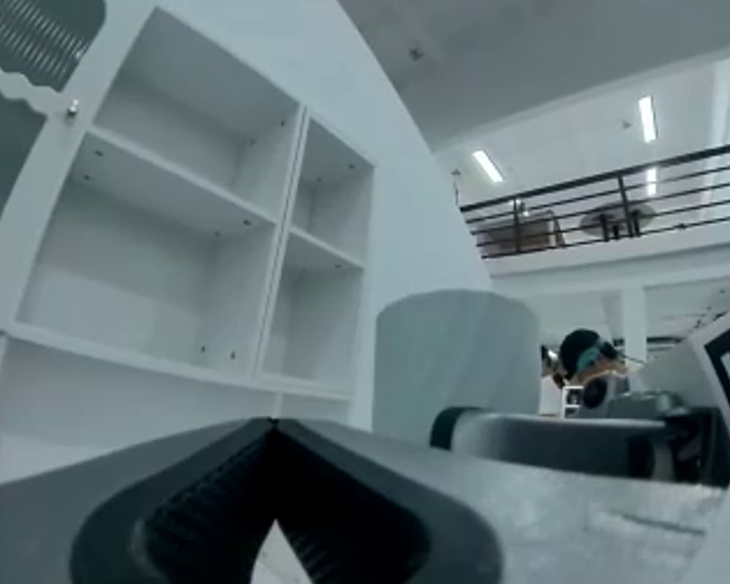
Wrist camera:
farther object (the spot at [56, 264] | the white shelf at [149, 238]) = the white shelf at [149, 238]
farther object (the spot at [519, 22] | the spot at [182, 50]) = the spot at [519, 22]
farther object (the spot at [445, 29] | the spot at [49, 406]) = the spot at [445, 29]
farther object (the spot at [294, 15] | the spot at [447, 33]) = the spot at [447, 33]
